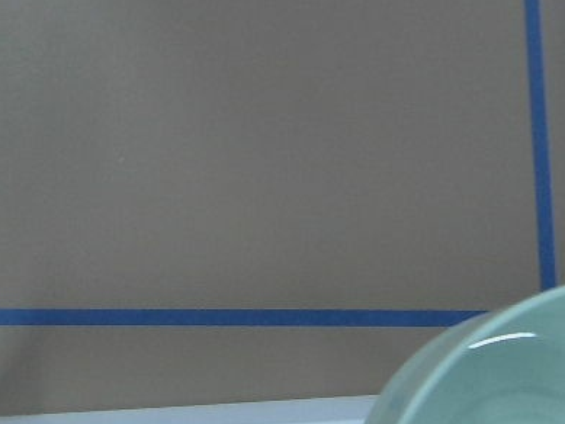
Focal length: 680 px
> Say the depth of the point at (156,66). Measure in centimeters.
43.0 cm
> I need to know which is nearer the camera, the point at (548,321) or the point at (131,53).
The point at (548,321)
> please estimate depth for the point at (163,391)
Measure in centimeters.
41.5 cm
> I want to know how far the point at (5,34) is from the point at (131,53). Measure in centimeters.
8.2 cm
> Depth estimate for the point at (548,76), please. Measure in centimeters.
42.9 cm
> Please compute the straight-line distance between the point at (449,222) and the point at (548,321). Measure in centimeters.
22.1 cm
